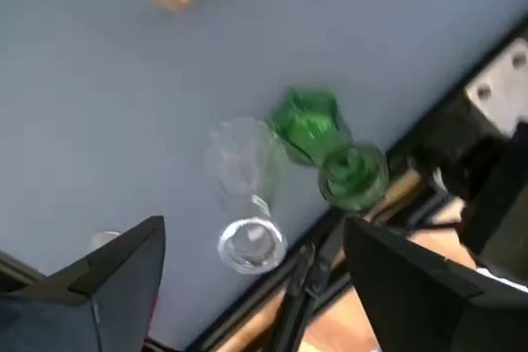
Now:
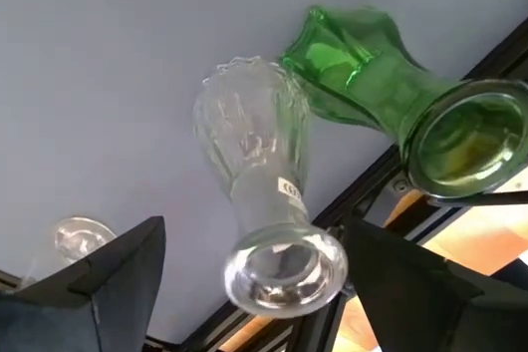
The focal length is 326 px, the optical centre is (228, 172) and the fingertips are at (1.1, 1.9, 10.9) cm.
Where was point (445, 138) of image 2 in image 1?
[343, 172]
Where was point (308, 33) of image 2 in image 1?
[286, 103]
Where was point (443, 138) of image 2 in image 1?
[342, 172]
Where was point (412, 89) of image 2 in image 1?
[334, 144]
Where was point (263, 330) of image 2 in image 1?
[254, 340]
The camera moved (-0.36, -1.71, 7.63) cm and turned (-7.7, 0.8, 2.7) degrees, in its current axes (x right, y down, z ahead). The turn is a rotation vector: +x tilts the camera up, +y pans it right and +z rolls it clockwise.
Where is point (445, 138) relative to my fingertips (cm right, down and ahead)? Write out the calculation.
In image 1: (343, 172)
Lens distortion: small
Without the rotation = (343, 172) rotated by (7.7, -0.8, -2.7) degrees = (338, 123)
Disparity in x = 338 - 445 = -107 px
Pixels from centre = 338 - 228 = 110 px
Depth = (focal length * move right - pixels from centre * move ahead) / disparity = (326 * (-0.36) - 110 * 7.63) / (-107) = (-117.36 - 839.3) / (-107) = -956.66 / (-107) = 8.9 cm
Right of the camera = (x - centre x) * depth / focal length = (445 - 228) * 8.9 / 326 = 5.9 cm
Down from the camera = (y - centre y) * depth / focal length = (138 - 172) * 8.9 / 326 = -0.9 cm
From the fingertips = (right, down, depth) - fingertips = (5.9, -0.9, 8.9) - (1.1, 1.9, 10.9) = (4.8, -2.8, -2.0) cm
Is that point where the fingertips would close? no
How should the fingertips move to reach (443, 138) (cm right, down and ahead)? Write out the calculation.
In image 1: (342, 172)
Lens distortion: small
Without the rotation = (342, 172) rotated by (7.7, -0.8, -2.7) degrees = (337, 123)
Disparity in x = 337 - 443 = -106 px
Pixels from centre = 337 - 228 = 109 px
Depth = (focal length * move right - pixels from centre * move ahead) / disparity = (326 * (-0.36) - 109 * 7.63) / (-106) = (-117.36 - 831.67) / (-106) = -949.03 / (-106) = 9.0 cm
Right of the camera = (x - centre x) * depth / focal length = (443 - 228) * 9.0 / 326 = 5.9 cm
Down from the camera = (y - centre y) * depth / focal length = (138 - 172) * 9.0 / 326 = -0.9 cm
From the fingertips = (right, down, depth) - fingertips = (5.9, -0.9, 9.0) - (1.1, 1.9, 10.9) = (4.8, -2.8, -1.9) cm
Is that point where the fingertips would close? no
